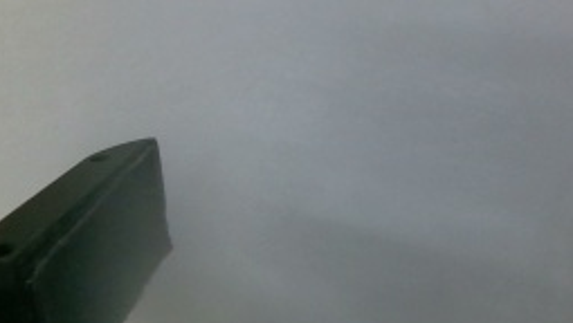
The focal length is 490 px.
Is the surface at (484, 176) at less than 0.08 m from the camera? no
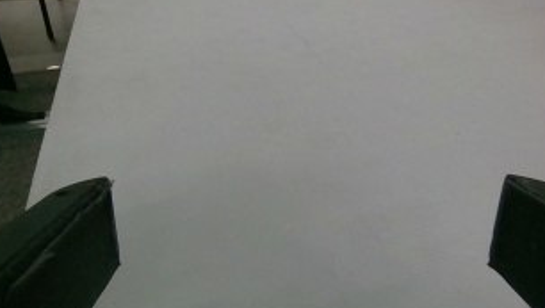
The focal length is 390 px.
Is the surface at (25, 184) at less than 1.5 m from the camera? yes
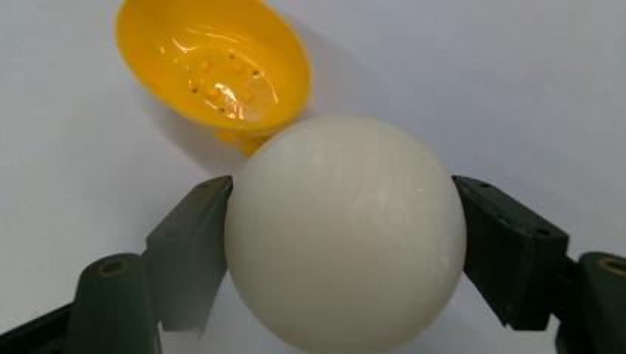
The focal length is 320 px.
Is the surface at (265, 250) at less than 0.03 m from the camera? no
